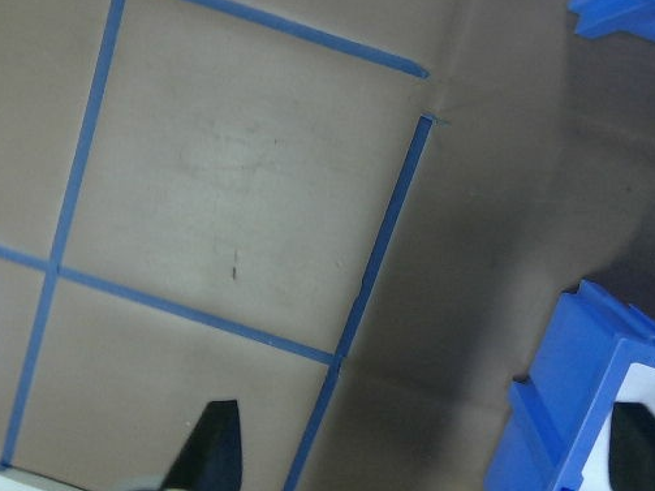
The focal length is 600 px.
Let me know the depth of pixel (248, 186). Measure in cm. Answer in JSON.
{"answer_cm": 46.6}
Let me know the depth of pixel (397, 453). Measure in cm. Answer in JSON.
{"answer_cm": 50.5}
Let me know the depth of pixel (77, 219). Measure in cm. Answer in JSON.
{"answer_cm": 48.6}
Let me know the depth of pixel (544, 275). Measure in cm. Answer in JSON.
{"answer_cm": 45.8}
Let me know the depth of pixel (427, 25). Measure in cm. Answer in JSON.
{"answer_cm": 42.5}
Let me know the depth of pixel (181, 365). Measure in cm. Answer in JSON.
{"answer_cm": 50.6}
